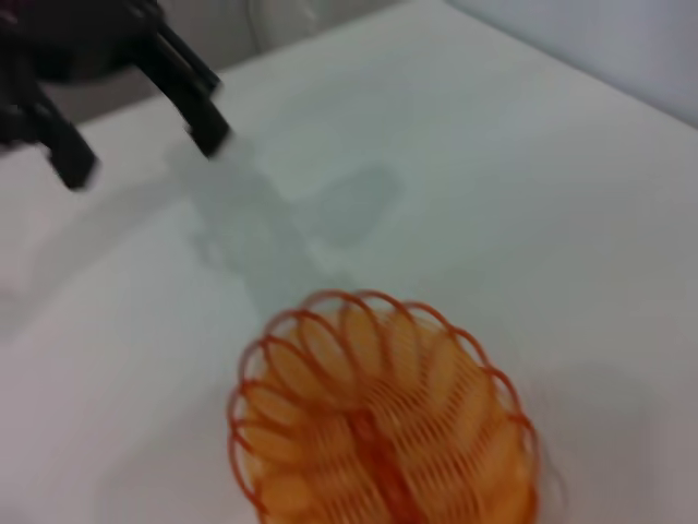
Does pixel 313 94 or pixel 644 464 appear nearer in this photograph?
pixel 644 464

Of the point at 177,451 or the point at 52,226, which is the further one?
the point at 52,226

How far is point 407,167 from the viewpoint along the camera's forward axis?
561 mm

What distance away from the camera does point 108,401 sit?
0.420 metres

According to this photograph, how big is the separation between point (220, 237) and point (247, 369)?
0.145 meters

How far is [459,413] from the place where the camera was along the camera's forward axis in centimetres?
34.1

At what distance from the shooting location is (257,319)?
1.491ft

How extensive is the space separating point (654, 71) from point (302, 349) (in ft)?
1.317

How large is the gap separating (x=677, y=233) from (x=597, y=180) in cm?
7.8

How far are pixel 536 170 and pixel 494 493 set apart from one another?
0.300 m

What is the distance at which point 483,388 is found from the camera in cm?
34.6

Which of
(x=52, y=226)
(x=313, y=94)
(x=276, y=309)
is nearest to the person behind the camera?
(x=276, y=309)

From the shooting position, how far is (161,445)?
1.276 feet

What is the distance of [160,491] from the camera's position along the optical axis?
0.367 metres

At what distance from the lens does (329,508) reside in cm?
31.6

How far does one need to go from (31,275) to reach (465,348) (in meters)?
0.346

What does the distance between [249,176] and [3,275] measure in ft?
0.694

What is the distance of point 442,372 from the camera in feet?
1.182

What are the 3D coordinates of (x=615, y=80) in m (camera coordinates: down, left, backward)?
(-0.168, -0.236, -0.607)

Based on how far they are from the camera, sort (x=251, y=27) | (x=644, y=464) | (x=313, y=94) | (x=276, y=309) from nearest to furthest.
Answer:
(x=644, y=464) < (x=276, y=309) < (x=313, y=94) < (x=251, y=27)

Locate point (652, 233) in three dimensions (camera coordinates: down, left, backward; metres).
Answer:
(-0.022, -0.206, -0.462)

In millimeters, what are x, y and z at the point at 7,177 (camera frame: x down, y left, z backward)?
(-83, 334, -639)
